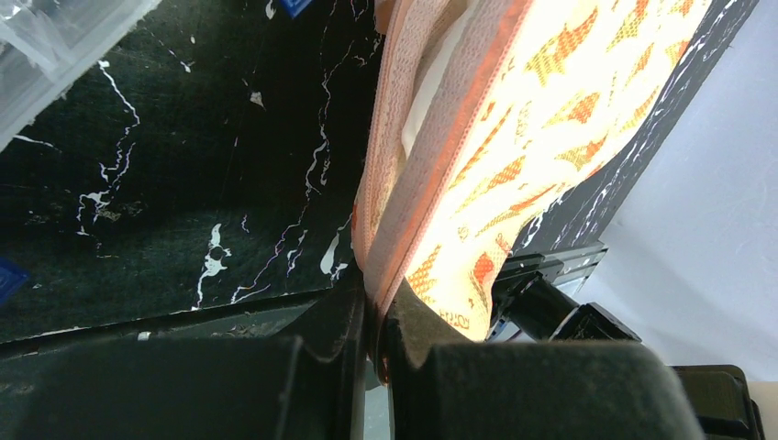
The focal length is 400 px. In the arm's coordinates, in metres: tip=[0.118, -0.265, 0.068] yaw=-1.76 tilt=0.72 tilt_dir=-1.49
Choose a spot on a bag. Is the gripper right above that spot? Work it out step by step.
Bag: at (522, 80)
Going straight down, the gripper lands at: (301, 204)
Error right in the image ≈ 0.061 m
Error up in the image ≈ 0.060 m
Image right, in the arm's axes = (cos(yaw), sin(yaw)) = (cos(-1.76), sin(-1.76)) = (-0.188, -0.982)
Image up, in the arm's axes = (-sin(yaw), cos(yaw)) = (0.982, -0.188)
Move = error right × image right + error up × image up = 0.061 × (-0.188, -0.982) + 0.060 × (0.982, -0.188) = (0.047, -0.071) m
New position = tip + move = (0.118, -0.265) + (0.047, -0.071) = (0.165, -0.336) m
Length of the move = √(0.047² + (-0.071)²) = 0.085 m
Lined up (within 0.02 m)? 0.085 ≥ 0.02, so no
